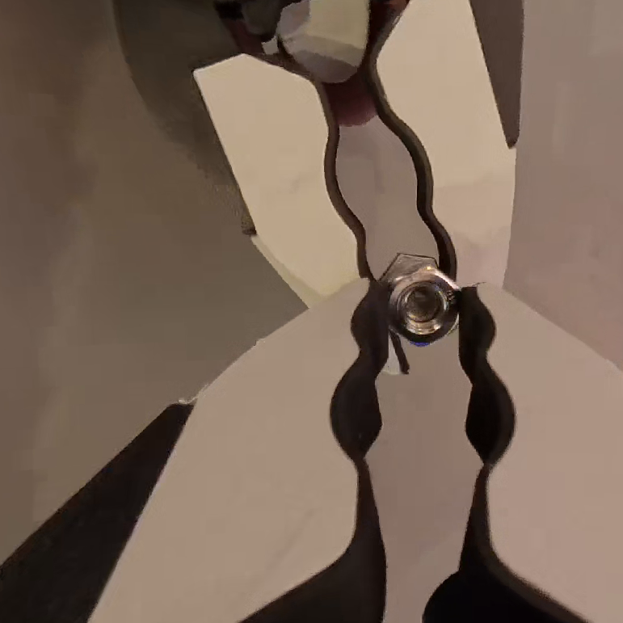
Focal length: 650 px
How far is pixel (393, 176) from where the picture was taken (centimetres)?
It's about 28.4cm away.

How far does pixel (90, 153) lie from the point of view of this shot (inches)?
Somewhere near 11.3in.

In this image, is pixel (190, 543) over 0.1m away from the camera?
no

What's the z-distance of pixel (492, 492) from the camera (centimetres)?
The depth is 7.5cm.

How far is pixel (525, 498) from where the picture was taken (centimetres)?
Roughly 7.4cm.

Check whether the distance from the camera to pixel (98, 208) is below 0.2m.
no

